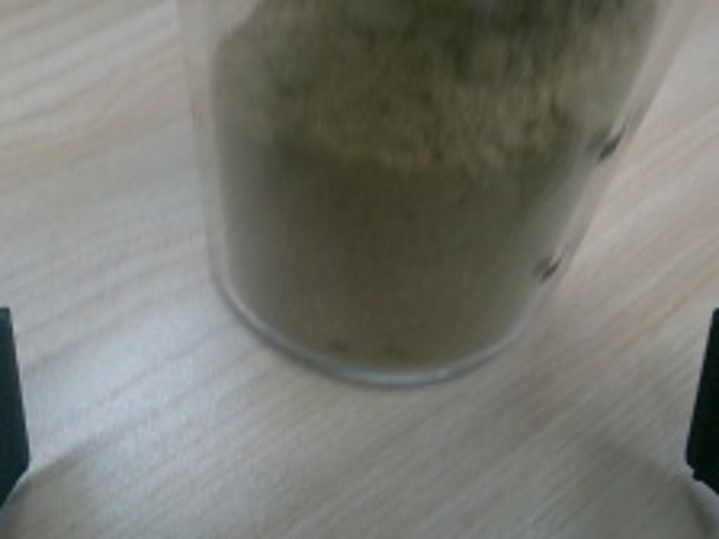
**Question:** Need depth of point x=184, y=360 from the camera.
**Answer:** roughly 10.7 centimeters

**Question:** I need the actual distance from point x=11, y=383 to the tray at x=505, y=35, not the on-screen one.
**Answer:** This photo doesn't show any tray.

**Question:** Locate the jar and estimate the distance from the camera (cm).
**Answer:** x=428, y=139, 7.5 centimeters

